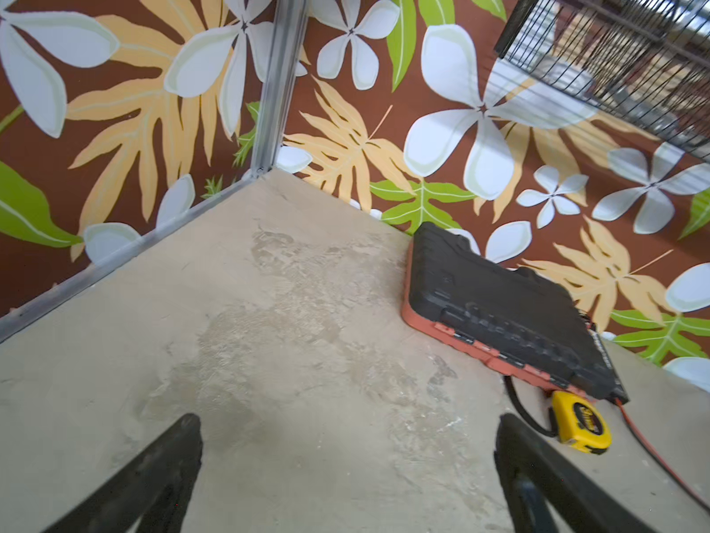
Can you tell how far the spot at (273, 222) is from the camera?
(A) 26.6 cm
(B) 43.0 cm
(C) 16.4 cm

B

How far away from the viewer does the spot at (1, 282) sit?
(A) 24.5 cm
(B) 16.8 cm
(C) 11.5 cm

A

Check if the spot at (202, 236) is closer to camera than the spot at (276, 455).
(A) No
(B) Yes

A

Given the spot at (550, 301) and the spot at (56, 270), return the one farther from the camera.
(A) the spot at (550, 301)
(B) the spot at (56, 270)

A

